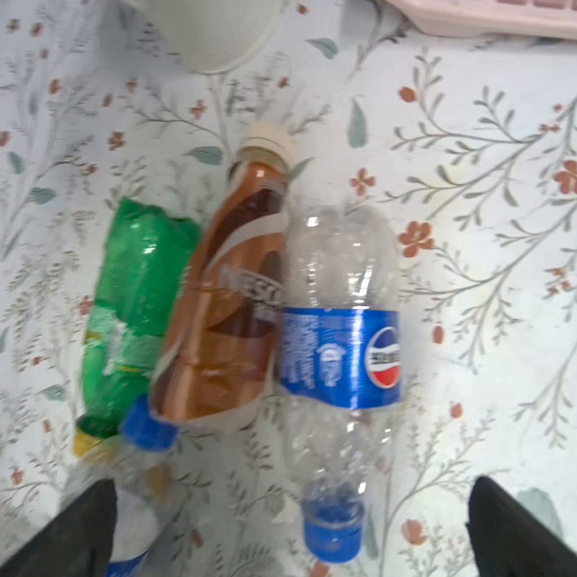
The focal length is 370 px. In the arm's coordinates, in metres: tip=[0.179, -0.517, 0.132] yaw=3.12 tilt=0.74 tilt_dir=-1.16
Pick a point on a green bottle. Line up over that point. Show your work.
Green bottle: pixel (150, 243)
Spot straight below the gripper: (350, 439)
Gap right in the picture ≈ -0.115 m
Gap up in the picture ≈ 0.098 m
Picture right, in the arm's axes = (cos(yaw), sin(yaw)) = (cos(3.12), sin(3.12)) = (-1.000, 0.022)
Picture up, in the arm's axes = (-sin(yaw), cos(yaw)) = (-0.022, -1.000)
Move = gap right * picture right + gap up * picture up = -0.115 * (-1.000, 0.022) + 0.098 * (-0.022, -1.000) = (0.113, -0.101) m
Target = tip + move = (0.179, -0.517) + (0.113, -0.101) = (0.292, -0.618) m
Length of the move = sqrt(0.113^2 + (-0.101)^2) = 0.152 m
Lined up to begin with (within 0.02 m)? 0.152 >= 0.02, so no
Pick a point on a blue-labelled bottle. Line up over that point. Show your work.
Blue-labelled bottle: pixel (339, 364)
Spot straight below the gripper: (350, 439)
Gap right in the picture ≈ -0.003 m
Gap up in the picture ≈ 0.032 m
Picture right, in the arm's axes = (cos(yaw), sin(yaw)) = (cos(3.12), sin(3.12)) = (-1.000, 0.022)
Picture up, in the arm's axes = (-sin(yaw), cos(yaw)) = (-0.022, -1.000)
Move = gap right * picture right + gap up * picture up = -0.003 * (-1.000, 0.022) + 0.032 * (-0.022, -1.000) = (0.002, -0.032) m
Target = tip + move = (0.179, -0.517) + (0.002, -0.032) = (0.181, -0.549) m
Length of the move = sqrt(0.002^2 + (-0.032)^2) = 0.032 m
Lined up to begin with (within 0.02 m)? 0.032 >= 0.02, so no
